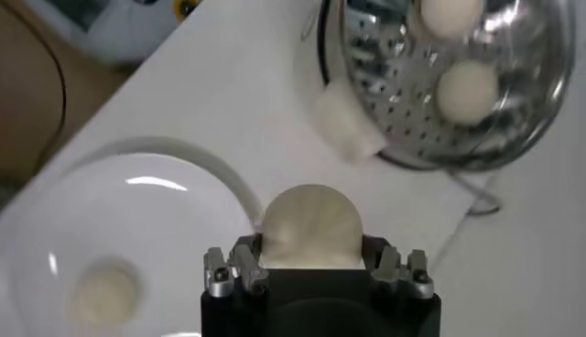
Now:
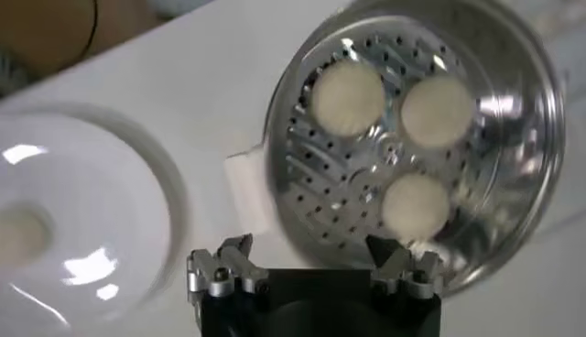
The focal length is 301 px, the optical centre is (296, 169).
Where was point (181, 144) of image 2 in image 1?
[225, 143]
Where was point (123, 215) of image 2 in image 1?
[199, 232]
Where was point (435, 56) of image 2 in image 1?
out of view
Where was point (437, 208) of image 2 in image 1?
[488, 79]
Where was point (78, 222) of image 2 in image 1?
[159, 258]
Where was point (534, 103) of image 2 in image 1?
out of view
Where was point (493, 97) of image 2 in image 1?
out of view
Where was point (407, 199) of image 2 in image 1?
[463, 82]
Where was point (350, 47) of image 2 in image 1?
out of view
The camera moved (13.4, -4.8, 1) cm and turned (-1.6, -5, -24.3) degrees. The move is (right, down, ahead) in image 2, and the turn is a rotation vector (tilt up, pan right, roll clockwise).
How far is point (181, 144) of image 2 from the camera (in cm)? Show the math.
Same point in image 1: (225, 143)
Lens distortion: small
Without the rotation = (225, 143) rotated by (1.6, 5, 24.3) degrees = (270, 114)
Parallax in x = 270 - 181 = 89 px
Pixels from centre = 270 - 296 = -26 px
Depth = (focal length × move right - pixels from centre × move ahead) / parallax = (301 × 13.4 - (-26) × 1) / 89 = (4033.4 - (-26)) / 89 = 4059.4 / 89 = 45.6 cm
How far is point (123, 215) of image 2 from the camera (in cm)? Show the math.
Same point in image 1: (199, 232)
Lens distortion: small
Without the rotation = (199, 232) rotated by (1.6, 5, 24.3) degrees = (212, 183)
Parallax in x = 212 - 123 = 89 px
Pixels from centre = 212 - 296 = -84 px
Depth = (focal length × move right - pixels from centre × move ahead) / parallax = (301 × 13.4 - (-84) × 1) / 89 = (4033.4 - (-84)) / 89 = 4117.4 / 89 = 46.3 cm
